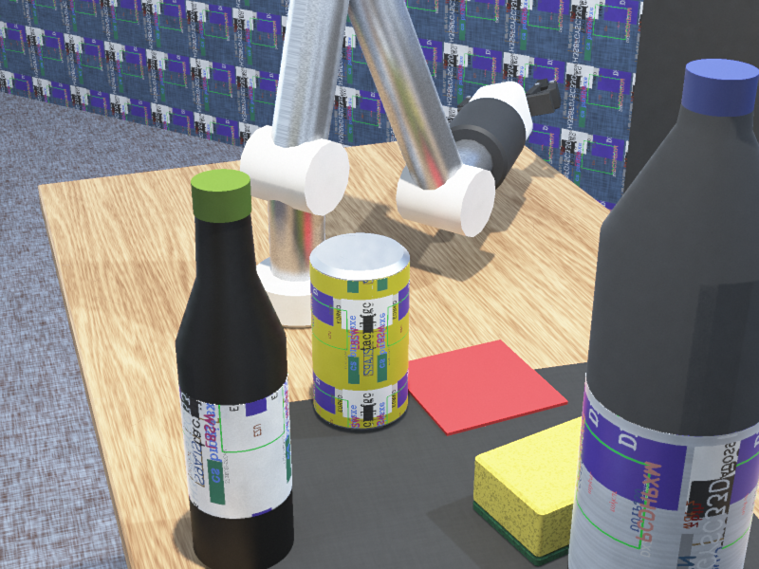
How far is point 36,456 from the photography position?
2.377 m

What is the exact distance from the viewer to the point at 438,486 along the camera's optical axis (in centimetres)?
74.8

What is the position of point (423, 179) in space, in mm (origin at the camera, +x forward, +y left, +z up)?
(960, -36, 86)

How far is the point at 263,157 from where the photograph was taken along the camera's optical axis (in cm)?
89.0

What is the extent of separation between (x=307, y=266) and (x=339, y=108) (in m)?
2.800

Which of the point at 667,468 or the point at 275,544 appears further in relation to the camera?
the point at 275,544

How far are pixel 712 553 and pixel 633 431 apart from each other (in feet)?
0.257

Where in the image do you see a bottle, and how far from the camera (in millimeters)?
[676, 346], 509 millimeters

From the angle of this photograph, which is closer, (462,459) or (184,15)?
(462,459)

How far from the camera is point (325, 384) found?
0.791 metres

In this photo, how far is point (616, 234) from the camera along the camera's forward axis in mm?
519

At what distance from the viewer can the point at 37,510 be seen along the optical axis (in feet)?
7.294

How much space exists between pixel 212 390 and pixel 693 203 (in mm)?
267

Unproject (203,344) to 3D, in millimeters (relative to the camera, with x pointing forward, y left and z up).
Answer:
(611, 91, -31)

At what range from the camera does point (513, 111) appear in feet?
3.542

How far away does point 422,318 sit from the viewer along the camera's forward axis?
37.35 inches

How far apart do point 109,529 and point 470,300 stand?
1.400m
